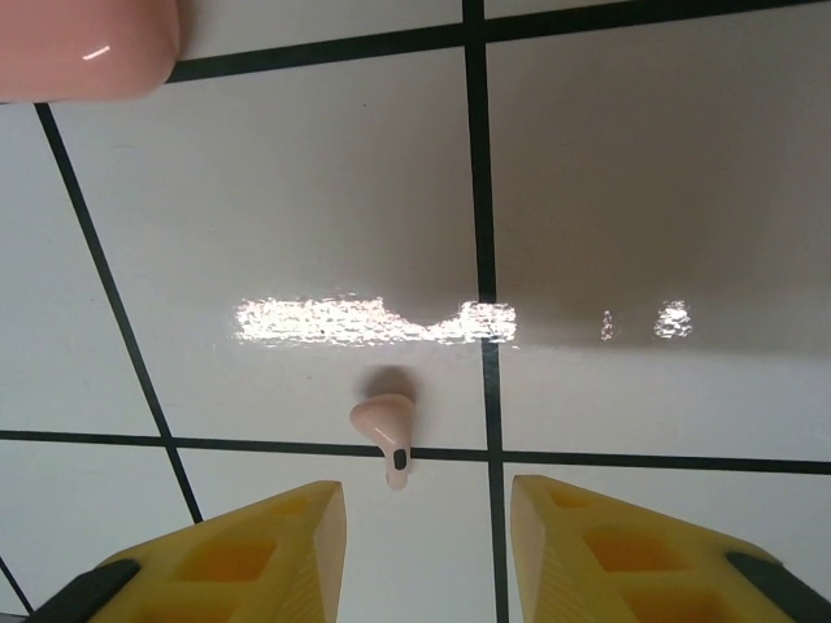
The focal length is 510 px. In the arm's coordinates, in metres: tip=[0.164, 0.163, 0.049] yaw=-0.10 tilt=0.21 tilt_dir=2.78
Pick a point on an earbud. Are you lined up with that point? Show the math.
Earbud: at (382, 418)
Where the gripper would land: (456, 390)
Offset right in the image ≈ -0.017 m
Offset up in the image ≈ -0.004 m
Image right, in the arm's axes = (cos(yaw), sin(yaw)) = (cos(-0.10), sin(-0.10)) = (0.995, -0.100)
Image up, in the arm's axes = (-sin(yaw), cos(yaw)) = (0.100, 0.995)
Move = offset right · image right + offset up · image up = -0.017 · (0.995, -0.100) + (-0.004) · (0.100, 0.995) = (-0.017, -0.002) m
Goal = tip + move = (0.164, 0.163) + (-0.017, -0.002) = (0.147, 0.161) m
Length of the move = √((-0.017)² + (-0.002)²) = 0.017 m
Lined up (within 0.02 m)? 0.017 < 0.02, so yes
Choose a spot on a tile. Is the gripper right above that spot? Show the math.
Tile: at (266, 204)
Where the gripper would land: (456, 390)
Offset right in the image ≈ -0.044 m
Offset up in the image ≈ 0.046 m
Image right, in the arm's axes = (cos(yaw), sin(yaw)) = (cos(-0.10), sin(-0.10)) = (0.995, -0.100)
Image up, in the arm's axes = (-sin(yaw), cos(yaw)) = (0.100, 0.995)
Move = offset right · image right + offset up · image up = -0.044 · (0.995, -0.100) + 0.046 · (0.100, 0.995) = (-0.039, 0.050) m
Goal = tip + move = (0.164, 0.163) + (-0.039, 0.050) = (0.125, 0.213) m
Length of the move = √((-0.039)² + 0.050²) = 0.063 m
Lined up (within 0.02 m)? 0.063 ≥ 0.02, so no
